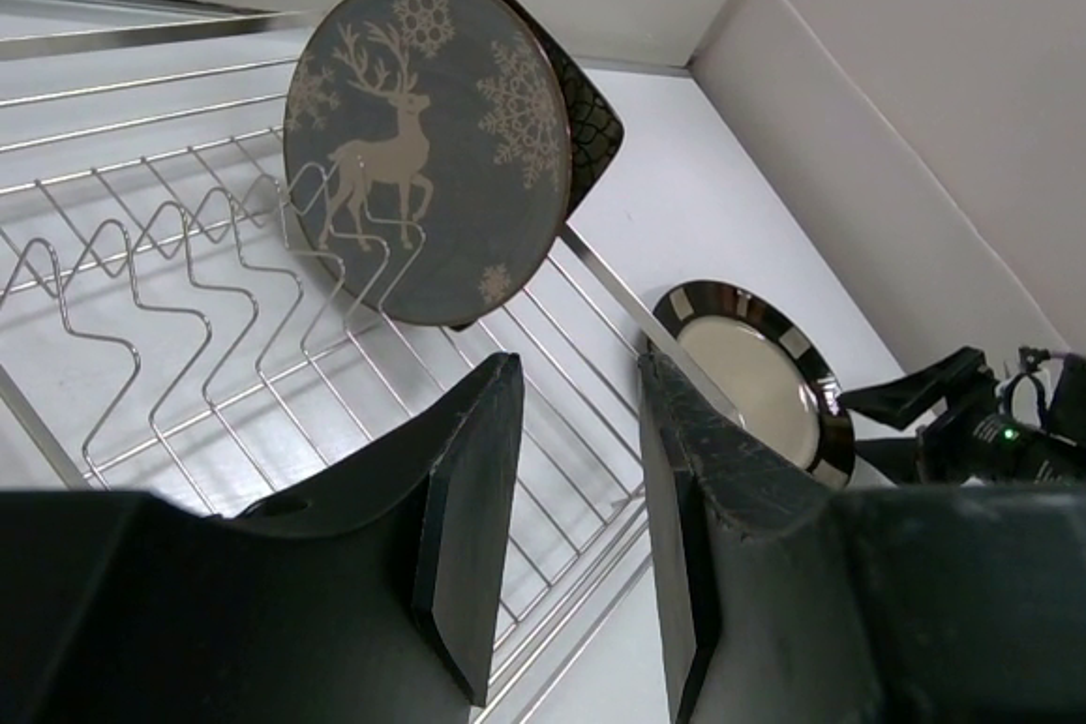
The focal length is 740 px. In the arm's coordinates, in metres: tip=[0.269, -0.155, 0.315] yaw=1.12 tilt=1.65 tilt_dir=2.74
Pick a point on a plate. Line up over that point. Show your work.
Plate: pixel (426, 137)
Where the gripper would land: (273, 711)
Offset right in the picture: about -0.020 m, ignoring height (the point only appears right of the landing spot because of the viewpoint)
Offset up in the picture: about 0.282 m
Picture right, in the arm's axes = (cos(yaw), sin(yaw)) = (cos(1.12), sin(1.12)) = (0.436, 0.900)
Picture up, in the arm's axes = (-sin(yaw), cos(yaw)) = (-0.900, 0.436)
Move = offset right * picture right + offset up * picture up = -0.020 * (0.436, 0.900) + 0.282 * (-0.900, 0.436) = (-0.263, 0.105) m
Goal = tip + move = (0.269, -0.155) + (-0.263, 0.105) = (0.006, -0.050) m
Length of the move = sqrt((-0.263)^2 + 0.105^2) = 0.283 m
Lined up to begin with (within 0.02 m)? 0.283 >= 0.02, so no
